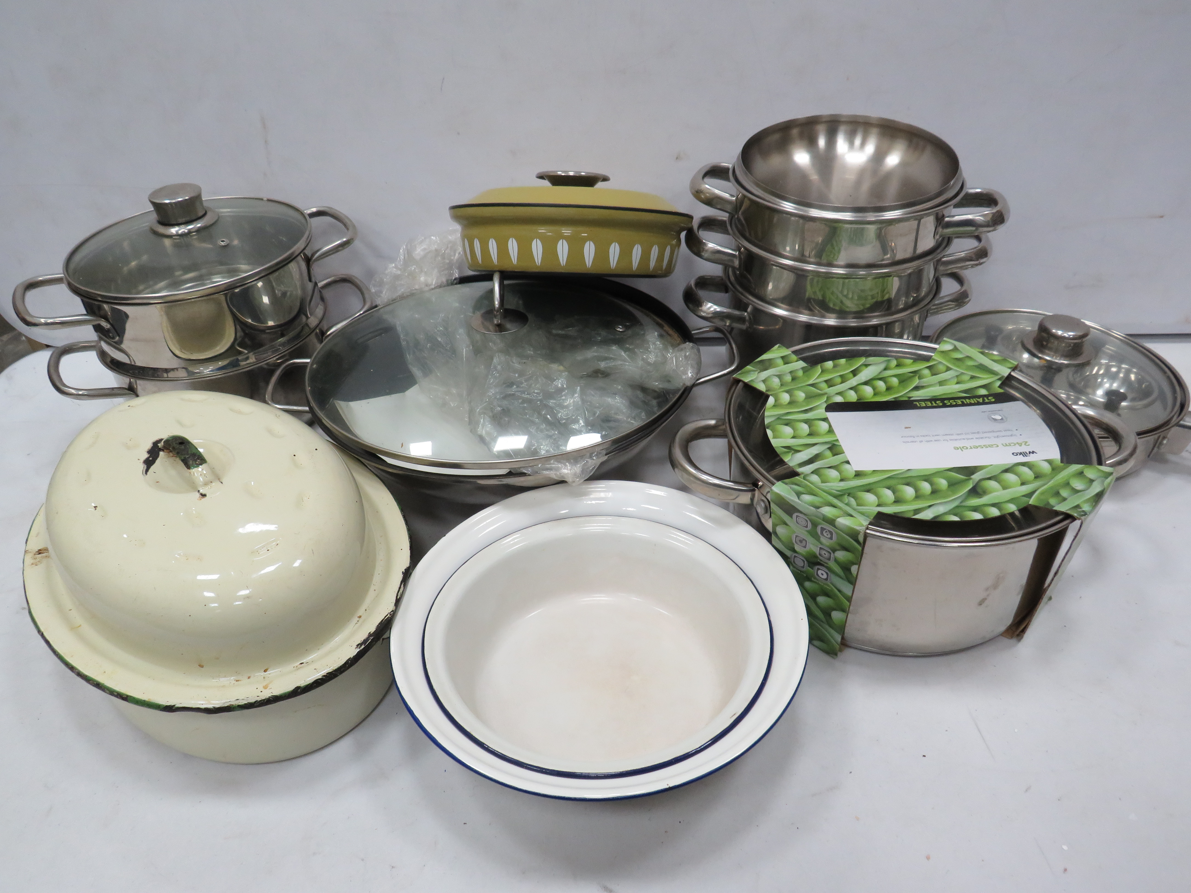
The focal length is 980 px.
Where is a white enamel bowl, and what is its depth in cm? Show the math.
Position in the image: (599, 642)
Edge pixels: (392, 653), (806, 628)
Size in the image = sqrt((806 - 392)**2 + (653 - 628)**2) = 415 px
True size ~ 33.3 cm
Distance = focal length * true size / size in the image = 980 * 33.3 / 415 = 78.6 cm
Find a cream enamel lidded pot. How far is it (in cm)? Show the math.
Position in the image: (218, 576)
Edge pixels: (64, 455), (379, 701)
Size in the image = sqrt((379 - 64)**2 + (701 - 455)**2) = 400 px
True size ~ 28.7 cm
Distance = focal length * true size / size in the image = 980 * 28.7 / 400 = 70.3 cm
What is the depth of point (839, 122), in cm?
96.0
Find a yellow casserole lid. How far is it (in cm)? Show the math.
Position in the image: (573, 194)
Edge pixels: (452, 206), (687, 216)
Size in the image = sqrt((687 - 452)**2 + (216 - 206)**2) = 235 px
True size ~ 21.0 cm
Distance = focal length * true size / size in the image = 980 * 21.0 / 235 = 87.6 cm
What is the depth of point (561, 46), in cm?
95.3
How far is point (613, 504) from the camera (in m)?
0.833
